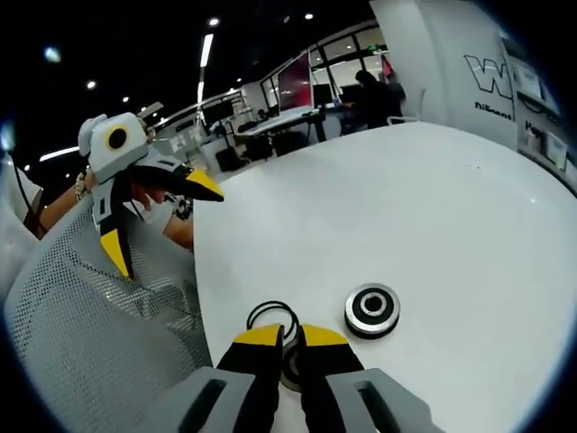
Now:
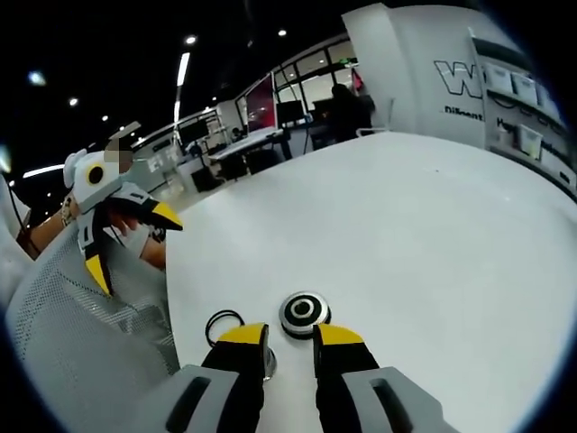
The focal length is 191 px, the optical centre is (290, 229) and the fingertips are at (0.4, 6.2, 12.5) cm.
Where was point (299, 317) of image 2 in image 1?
[370, 314]
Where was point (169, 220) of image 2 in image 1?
[206, 189]
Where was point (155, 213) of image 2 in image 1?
[190, 180]
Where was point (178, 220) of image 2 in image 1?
[218, 190]
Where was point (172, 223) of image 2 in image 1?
[211, 192]
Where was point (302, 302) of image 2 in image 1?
[373, 296]
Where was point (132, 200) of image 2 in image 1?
[160, 168]
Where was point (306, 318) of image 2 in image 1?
[378, 316]
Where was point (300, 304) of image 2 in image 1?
[371, 298]
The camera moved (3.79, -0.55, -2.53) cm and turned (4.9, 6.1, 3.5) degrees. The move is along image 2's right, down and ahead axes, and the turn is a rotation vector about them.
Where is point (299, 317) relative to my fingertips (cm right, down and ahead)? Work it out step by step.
Same point in image 1: (370, 314)
Lens distortion: too large to triangulate
Depth by eye: about 14.2 cm
Right of the camera: about 0.7 cm
Down from the camera: about 7.1 cm
From the fingertips = (right, down, depth) - fingertips = (0.7, 7.1, 14.2) - (0.4, 6.2, 12.5) = (0.3, 0.9, 1.7) cm
If I closed now, would that point be between the fingertips? no
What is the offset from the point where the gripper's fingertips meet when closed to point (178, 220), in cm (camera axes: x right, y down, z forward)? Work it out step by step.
Same point in image 1: (218, 190)
Lens distortion: too large to triangulate
Depth by eye: about 20.1 cm
Right of the camera: about -13.4 cm
Down from the camera: about -1.0 cm
From the fingertips = (right, down, depth) - fingertips = (-13.4, -1.0, 20.1) - (0.4, 6.2, 12.5) = (-13.8, -7.2, 7.6) cm
If I closed now, would that point be between the fingertips? no
